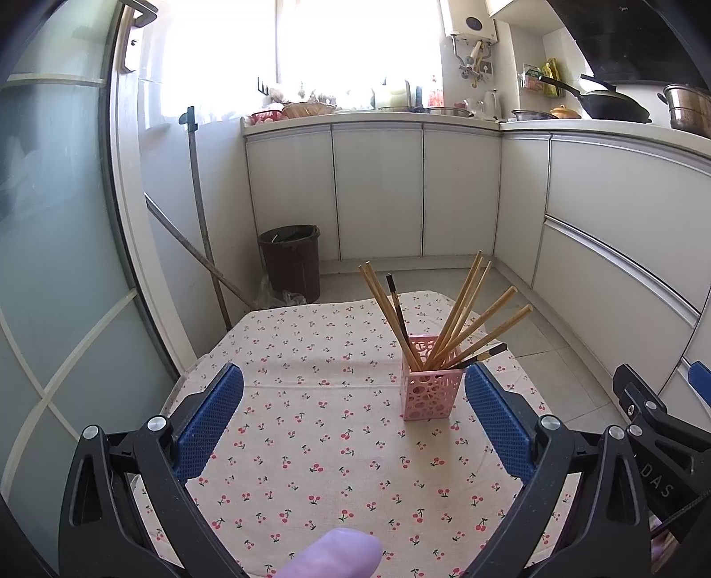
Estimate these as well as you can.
I'm about to grab the dark bin. How wide is it?
Answer:
22.0 cm.
Is the cherry-print cloth or the long pole the nearer one?
Answer:
The cherry-print cloth.
What depth would a depth sensor at the camera report for the dark bin?
Answer:
102.5 cm.
